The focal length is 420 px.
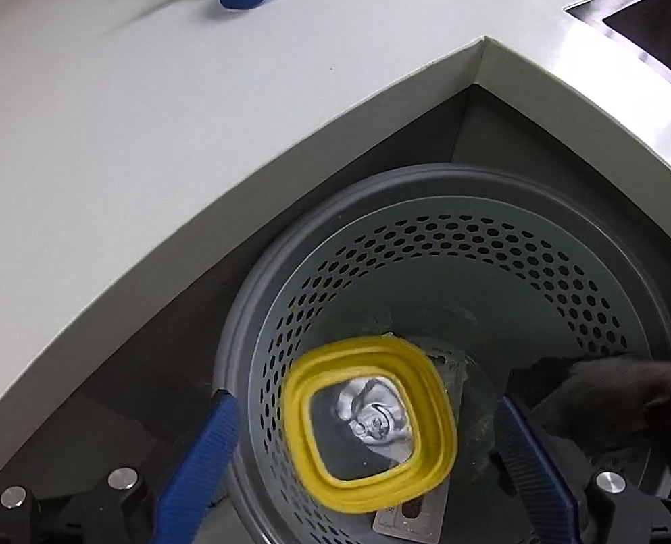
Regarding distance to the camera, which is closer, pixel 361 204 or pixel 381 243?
pixel 361 204

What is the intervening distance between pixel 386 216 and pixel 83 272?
172 millimetres

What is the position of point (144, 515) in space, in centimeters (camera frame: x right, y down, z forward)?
(-3.8, 4.6, 6.3)

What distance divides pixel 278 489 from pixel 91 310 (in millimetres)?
131

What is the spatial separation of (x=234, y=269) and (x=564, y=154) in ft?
0.677

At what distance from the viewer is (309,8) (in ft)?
0.705

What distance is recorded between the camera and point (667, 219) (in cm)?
17.1

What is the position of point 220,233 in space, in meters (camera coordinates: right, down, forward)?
(-0.048, -0.016, 0.169)

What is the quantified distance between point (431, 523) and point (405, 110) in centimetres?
29.0

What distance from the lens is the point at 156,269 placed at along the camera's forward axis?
153 millimetres

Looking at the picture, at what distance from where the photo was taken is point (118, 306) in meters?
0.149

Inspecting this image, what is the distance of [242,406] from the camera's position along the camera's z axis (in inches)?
7.61

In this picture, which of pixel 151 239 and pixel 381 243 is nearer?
pixel 151 239

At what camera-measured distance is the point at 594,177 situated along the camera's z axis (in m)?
0.207

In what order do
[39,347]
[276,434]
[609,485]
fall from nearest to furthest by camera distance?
[609,485], [39,347], [276,434]

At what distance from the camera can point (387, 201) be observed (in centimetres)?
23.7

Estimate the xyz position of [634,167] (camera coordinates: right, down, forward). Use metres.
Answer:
(0.157, -0.058, 0.173)

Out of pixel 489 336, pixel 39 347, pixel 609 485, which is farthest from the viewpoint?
pixel 489 336

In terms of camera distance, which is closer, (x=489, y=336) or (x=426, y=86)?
(x=426, y=86)

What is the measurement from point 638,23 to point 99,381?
1.485 ft

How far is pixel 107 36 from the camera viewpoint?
0.748 ft

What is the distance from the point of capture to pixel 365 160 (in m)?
0.221

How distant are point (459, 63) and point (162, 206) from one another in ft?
0.556
